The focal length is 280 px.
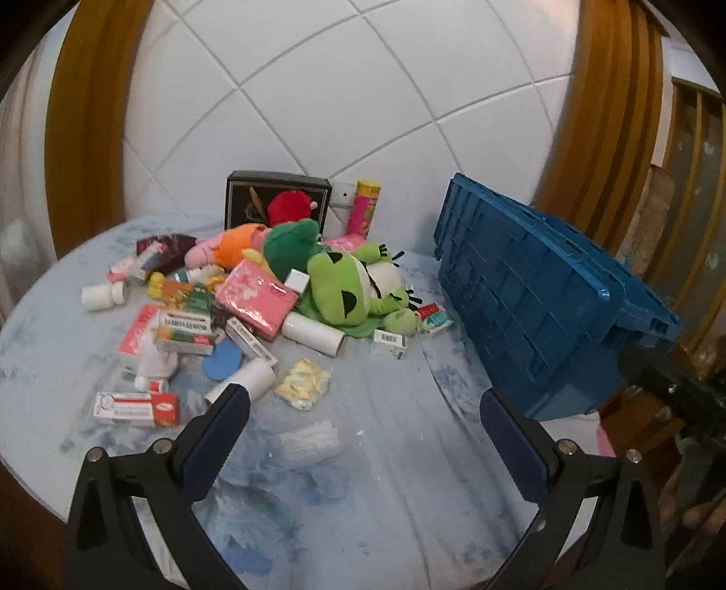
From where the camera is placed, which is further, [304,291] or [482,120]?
[482,120]

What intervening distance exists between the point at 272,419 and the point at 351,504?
15.3 centimetres

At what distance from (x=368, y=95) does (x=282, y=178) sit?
1.155ft

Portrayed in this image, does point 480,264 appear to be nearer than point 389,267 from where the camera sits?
Yes

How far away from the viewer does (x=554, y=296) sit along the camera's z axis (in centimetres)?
30.5

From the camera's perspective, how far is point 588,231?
2.456ft

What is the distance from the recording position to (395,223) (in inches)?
34.55

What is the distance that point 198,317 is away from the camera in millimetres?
372

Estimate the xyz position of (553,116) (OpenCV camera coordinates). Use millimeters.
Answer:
(676, -672, 630)

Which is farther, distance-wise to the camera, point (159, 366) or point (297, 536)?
point (159, 366)

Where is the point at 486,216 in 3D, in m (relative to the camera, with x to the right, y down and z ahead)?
(0.240, -0.176, 0.480)

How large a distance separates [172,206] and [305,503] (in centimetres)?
96.8

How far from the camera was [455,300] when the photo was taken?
63.6cm

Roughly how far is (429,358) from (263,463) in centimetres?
34.4

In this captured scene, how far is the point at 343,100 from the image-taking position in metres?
0.63

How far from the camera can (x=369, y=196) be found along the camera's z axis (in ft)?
2.32

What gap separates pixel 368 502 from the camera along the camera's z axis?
0.902ft

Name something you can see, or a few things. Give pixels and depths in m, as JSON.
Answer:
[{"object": "pink can", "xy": [365, 209], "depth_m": 0.729}, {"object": "dark green plush", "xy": [291, 245], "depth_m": 0.466}, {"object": "pink packet", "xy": [257, 297], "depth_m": 0.421}, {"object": "light green frog plush", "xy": [352, 291], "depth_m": 0.456}, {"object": "yellow sachet", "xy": [302, 384], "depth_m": 0.377}, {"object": "black box", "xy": [240, 205], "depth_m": 0.644}]
